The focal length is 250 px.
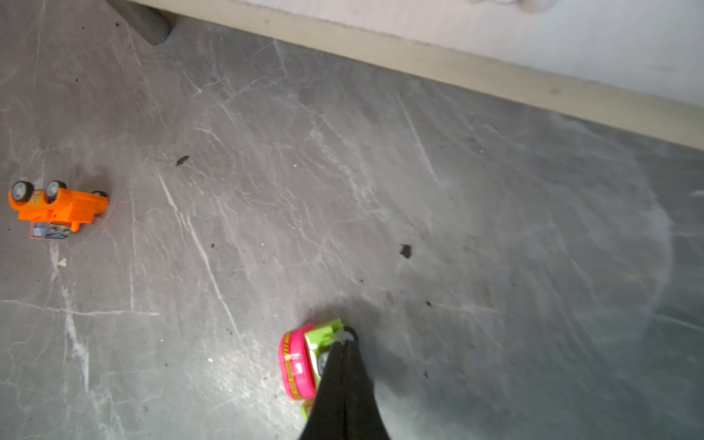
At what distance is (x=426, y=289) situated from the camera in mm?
136

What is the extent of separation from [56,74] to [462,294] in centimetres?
36.6

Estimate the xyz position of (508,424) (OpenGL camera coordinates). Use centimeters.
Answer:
(7.9, -9.5, -11.9)

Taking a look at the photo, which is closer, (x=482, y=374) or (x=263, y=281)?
(x=482, y=374)

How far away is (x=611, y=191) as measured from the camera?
131 millimetres

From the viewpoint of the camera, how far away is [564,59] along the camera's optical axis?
3.25 inches

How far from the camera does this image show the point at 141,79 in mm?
201

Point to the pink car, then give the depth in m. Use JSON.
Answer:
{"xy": [301, 362], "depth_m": 0.115}

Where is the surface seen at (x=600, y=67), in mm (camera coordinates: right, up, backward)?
(84, 44, -80)

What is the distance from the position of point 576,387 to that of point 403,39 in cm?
16.7

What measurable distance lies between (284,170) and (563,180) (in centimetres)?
16.3

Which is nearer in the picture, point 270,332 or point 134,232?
point 270,332

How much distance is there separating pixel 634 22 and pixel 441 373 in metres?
0.150

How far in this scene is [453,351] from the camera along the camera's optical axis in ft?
0.421

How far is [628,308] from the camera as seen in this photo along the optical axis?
0.393ft

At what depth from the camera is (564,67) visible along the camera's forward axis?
0.270 feet

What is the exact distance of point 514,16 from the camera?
8.9 centimetres

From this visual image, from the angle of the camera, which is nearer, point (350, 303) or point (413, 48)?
point (413, 48)
